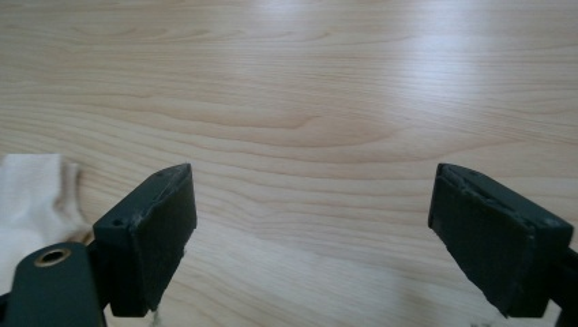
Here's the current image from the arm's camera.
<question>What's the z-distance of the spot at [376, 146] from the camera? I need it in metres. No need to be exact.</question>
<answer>0.17 m or so.</answer>
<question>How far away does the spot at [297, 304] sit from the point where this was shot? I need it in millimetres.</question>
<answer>122 mm or so.</answer>
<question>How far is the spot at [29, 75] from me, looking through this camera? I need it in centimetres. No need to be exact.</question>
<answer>The spot at [29, 75] sits about 29 cm away.</answer>
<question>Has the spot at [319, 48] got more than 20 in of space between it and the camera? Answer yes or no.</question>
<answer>no</answer>
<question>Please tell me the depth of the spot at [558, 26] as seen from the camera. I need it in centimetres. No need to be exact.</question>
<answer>Estimated at 20 cm.</answer>
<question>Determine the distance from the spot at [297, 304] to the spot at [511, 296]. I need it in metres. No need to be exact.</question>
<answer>Around 0.08 m, point to point.</answer>
